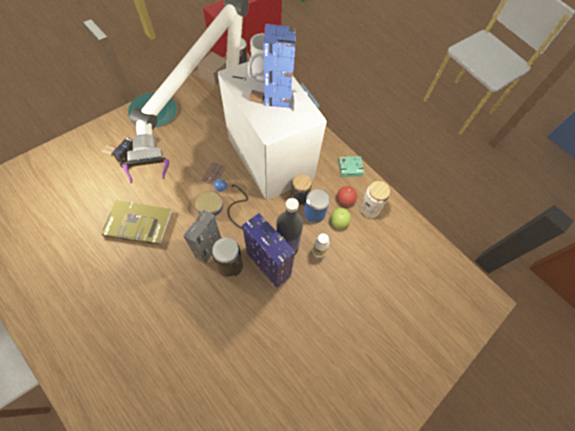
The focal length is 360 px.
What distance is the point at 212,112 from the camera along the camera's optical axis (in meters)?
1.400

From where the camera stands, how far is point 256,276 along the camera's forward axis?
1.126 metres

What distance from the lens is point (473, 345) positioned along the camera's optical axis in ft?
3.453

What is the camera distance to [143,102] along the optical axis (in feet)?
4.574

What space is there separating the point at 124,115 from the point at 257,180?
22.35 inches

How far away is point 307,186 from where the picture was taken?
3.784 feet

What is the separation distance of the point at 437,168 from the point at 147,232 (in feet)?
6.490

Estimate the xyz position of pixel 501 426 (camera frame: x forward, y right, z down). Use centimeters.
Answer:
(173.2, 109.2, 107.9)

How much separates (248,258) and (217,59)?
2.662 feet

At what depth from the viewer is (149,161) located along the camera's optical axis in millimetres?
1121

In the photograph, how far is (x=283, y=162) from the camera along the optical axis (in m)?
1.088

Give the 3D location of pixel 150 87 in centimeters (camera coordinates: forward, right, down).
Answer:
(260.1, -94.8, -89.1)

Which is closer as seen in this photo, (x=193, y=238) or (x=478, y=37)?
(x=193, y=238)

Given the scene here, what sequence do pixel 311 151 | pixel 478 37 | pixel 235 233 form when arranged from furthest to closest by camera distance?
pixel 478 37, pixel 235 233, pixel 311 151

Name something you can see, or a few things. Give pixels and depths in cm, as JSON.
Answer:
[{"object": "block", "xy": [300, 101], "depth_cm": 99.2}, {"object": "box", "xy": [350, 166], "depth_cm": 128.8}, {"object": "can", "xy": [209, 203], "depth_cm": 119.0}]

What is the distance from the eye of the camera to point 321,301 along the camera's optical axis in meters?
1.097

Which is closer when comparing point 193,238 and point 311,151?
point 193,238

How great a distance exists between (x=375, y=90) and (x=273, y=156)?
78.62 inches
